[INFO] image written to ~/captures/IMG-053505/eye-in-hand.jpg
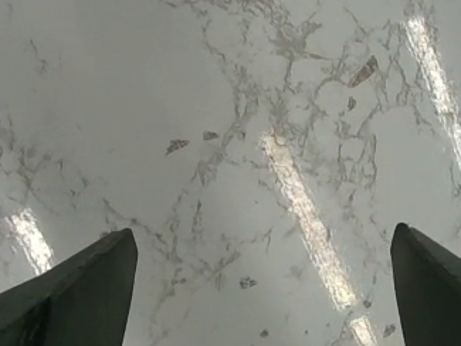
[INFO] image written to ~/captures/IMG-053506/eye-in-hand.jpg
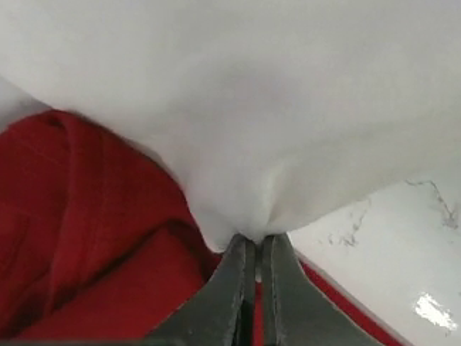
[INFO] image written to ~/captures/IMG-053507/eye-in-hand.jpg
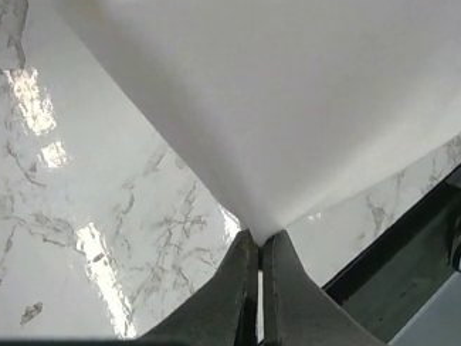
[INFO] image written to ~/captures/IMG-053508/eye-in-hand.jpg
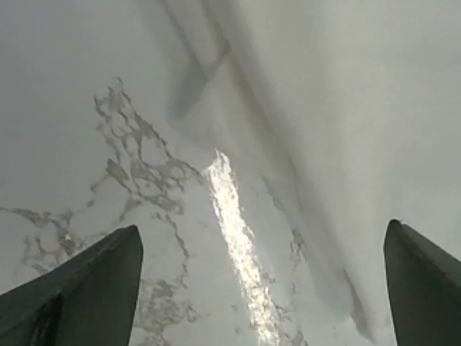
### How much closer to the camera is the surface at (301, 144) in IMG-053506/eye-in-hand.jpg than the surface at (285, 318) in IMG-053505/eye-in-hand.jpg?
19.2 cm

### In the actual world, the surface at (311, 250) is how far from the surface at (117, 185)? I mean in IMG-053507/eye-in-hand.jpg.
~17.2 cm

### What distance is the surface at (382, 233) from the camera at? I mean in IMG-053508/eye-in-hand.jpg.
~24.2 cm

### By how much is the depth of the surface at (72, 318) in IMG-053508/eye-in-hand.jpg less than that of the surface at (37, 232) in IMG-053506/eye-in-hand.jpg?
8.4 cm

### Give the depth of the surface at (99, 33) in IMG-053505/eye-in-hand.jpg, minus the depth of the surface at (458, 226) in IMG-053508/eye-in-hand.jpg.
4.7 cm

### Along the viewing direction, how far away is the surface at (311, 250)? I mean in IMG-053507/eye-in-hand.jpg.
~36.9 cm

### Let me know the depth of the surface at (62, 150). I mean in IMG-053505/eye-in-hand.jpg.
~30.3 cm

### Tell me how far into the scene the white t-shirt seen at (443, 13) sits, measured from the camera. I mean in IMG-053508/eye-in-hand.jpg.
~23.1 cm

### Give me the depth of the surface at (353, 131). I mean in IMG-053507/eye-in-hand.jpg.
~17.6 cm

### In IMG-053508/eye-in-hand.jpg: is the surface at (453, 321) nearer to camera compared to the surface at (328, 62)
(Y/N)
Y

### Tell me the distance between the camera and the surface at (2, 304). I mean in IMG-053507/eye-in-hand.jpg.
~22.5 cm

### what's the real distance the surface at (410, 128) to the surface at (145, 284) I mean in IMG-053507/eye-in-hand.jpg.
~15.3 cm

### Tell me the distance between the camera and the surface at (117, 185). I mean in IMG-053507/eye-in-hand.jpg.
~23.9 cm

